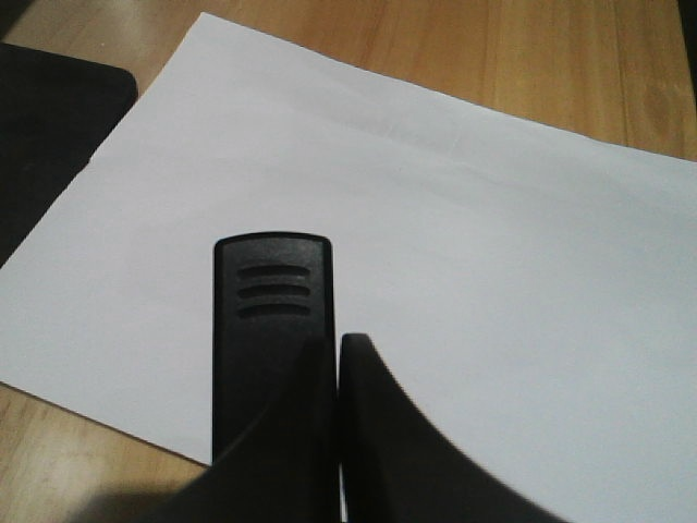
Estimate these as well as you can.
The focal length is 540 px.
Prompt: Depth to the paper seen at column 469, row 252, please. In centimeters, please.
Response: 24.8 cm, roughly.

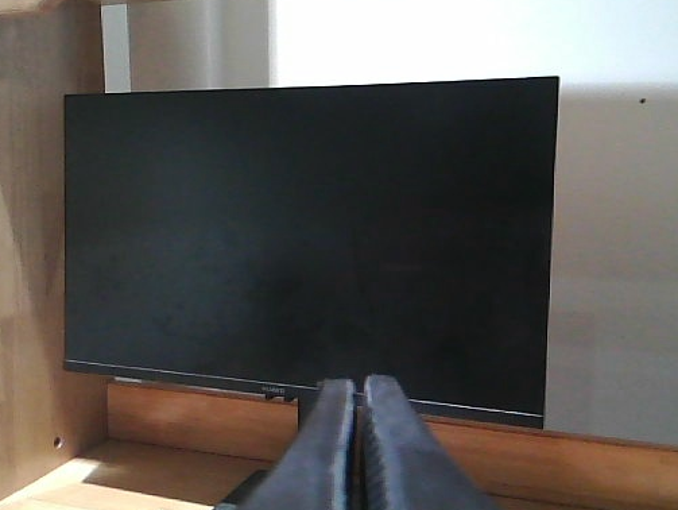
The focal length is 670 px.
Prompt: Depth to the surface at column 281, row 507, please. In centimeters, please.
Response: 7.4 cm, roughly.

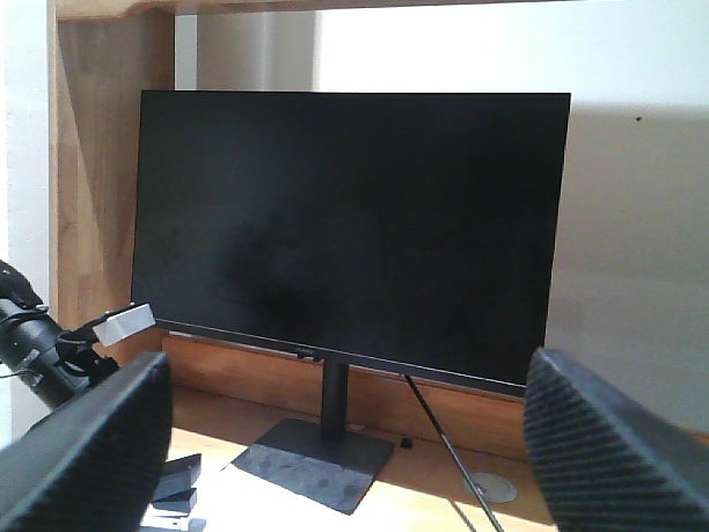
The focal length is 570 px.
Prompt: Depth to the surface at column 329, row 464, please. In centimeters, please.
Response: 75.4 cm, roughly.

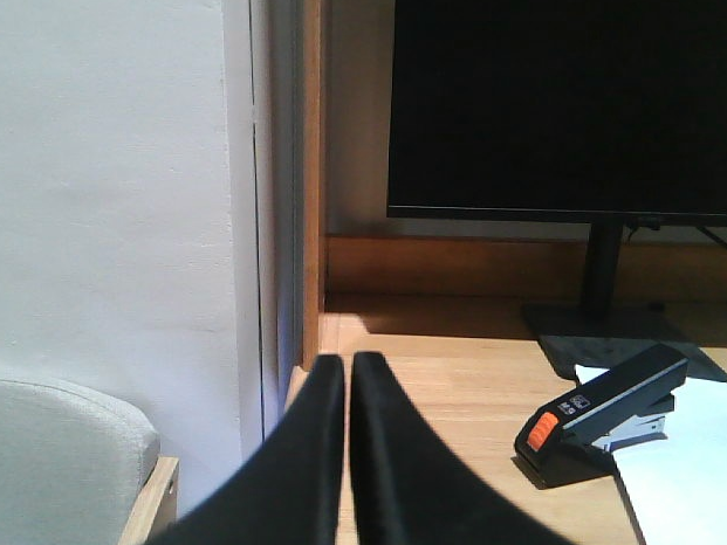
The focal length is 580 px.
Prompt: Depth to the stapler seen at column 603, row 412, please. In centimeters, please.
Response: 45.7 cm, roughly.

